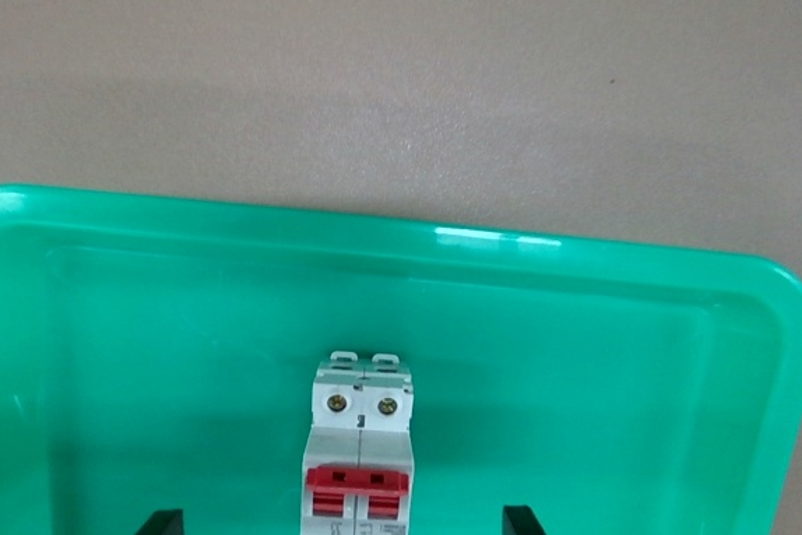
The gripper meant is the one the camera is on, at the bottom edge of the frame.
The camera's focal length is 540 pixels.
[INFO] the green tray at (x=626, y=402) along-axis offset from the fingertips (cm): 7
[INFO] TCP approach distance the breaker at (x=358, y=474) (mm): 6
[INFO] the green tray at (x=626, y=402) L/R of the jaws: right
